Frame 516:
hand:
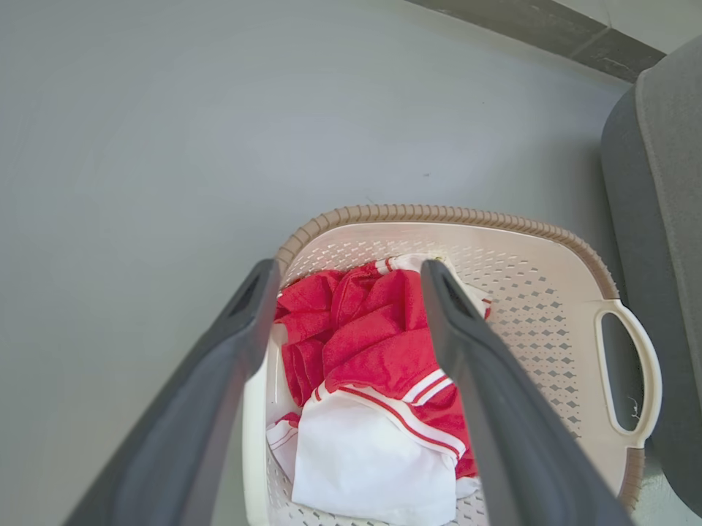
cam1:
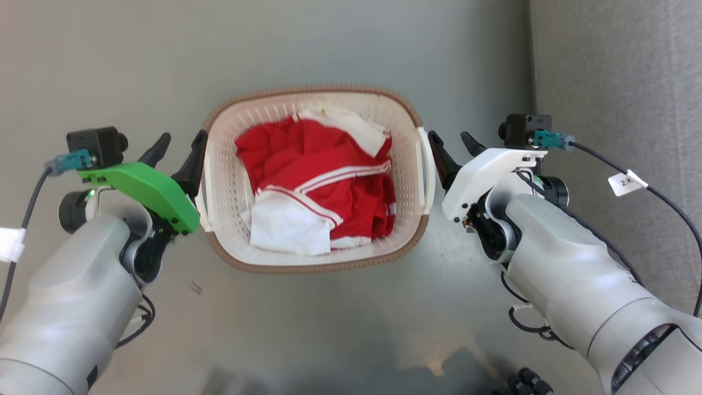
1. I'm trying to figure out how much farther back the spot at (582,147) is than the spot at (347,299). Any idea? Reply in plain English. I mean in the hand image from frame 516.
About 7.6 inches.
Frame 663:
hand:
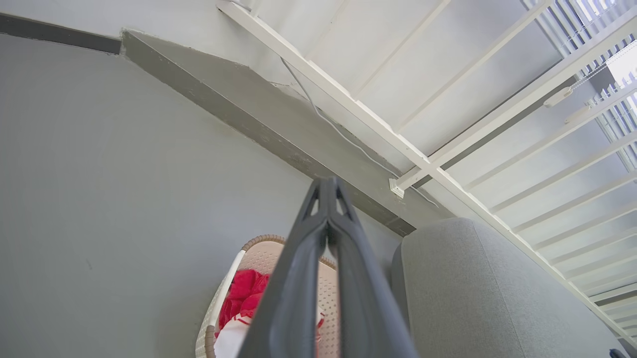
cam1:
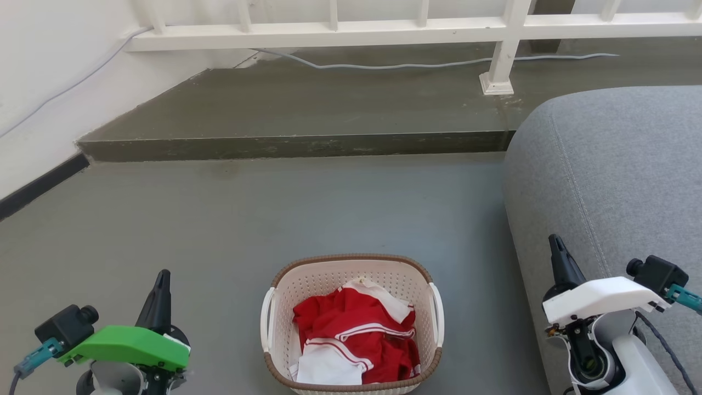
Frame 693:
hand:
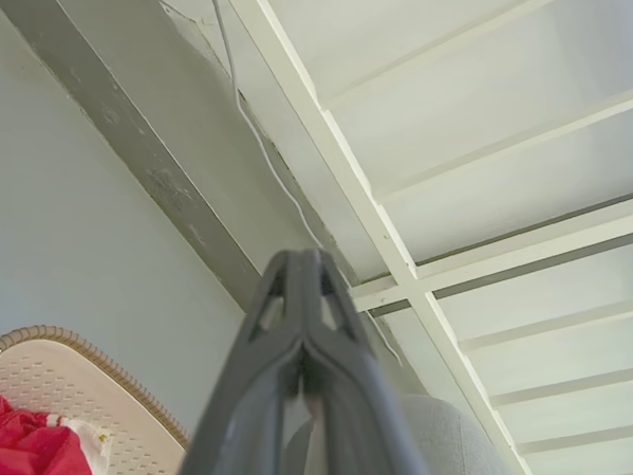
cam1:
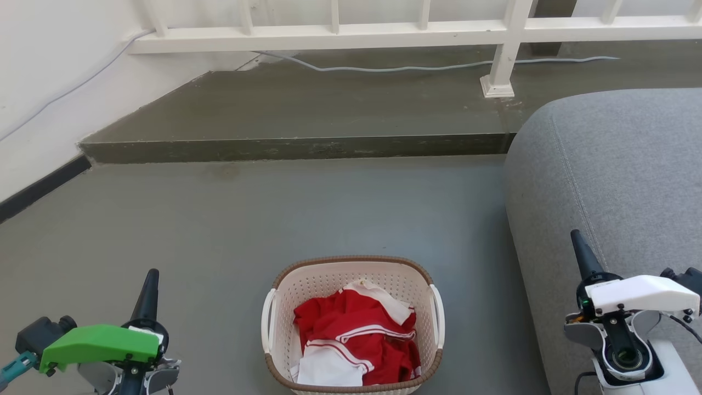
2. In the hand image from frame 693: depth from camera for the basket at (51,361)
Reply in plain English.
Approximately 16.0 inches.
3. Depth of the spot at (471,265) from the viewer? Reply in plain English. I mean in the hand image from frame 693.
Depth: 36.1 inches.
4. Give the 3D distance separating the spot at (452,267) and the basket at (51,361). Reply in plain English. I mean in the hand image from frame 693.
Around 27.4 inches.
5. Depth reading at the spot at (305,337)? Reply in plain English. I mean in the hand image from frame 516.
Maybe 10.8 inches.
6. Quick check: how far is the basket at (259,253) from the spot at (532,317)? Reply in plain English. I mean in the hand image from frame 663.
~21.0 inches
